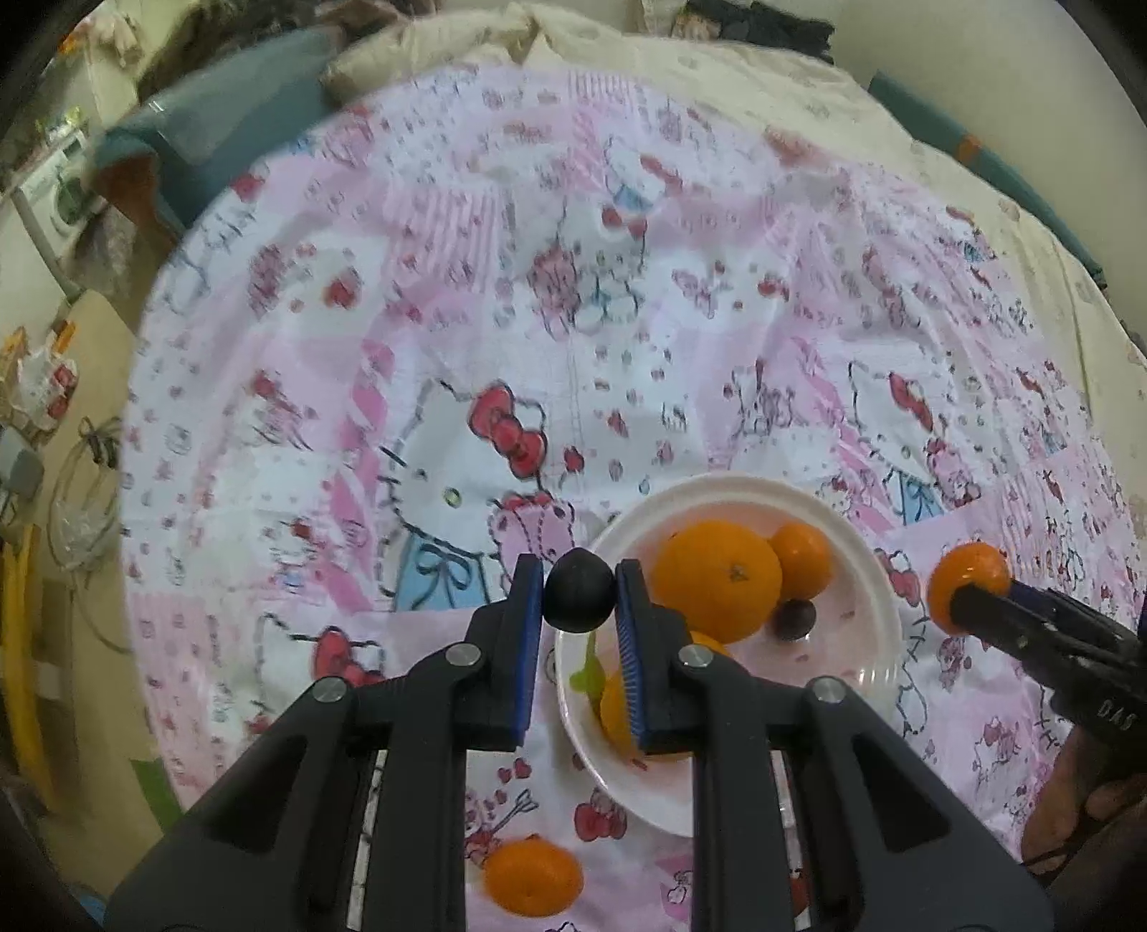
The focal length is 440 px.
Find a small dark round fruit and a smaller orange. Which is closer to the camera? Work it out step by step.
Small dark round fruit: pixel (579, 590), depth ≈ 11.2 cm
Smaller orange: pixel (801, 558), depth ≈ 20.5 cm
Comparison: 11.2 < 20.5
Answer: small dark round fruit
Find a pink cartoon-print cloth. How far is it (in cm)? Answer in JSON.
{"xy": [502, 323], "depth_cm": 28.8}
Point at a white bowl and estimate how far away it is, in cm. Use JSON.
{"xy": [886, 631], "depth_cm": 19.8}
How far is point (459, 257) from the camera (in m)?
0.296
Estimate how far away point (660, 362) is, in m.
0.268
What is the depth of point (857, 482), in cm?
25.7
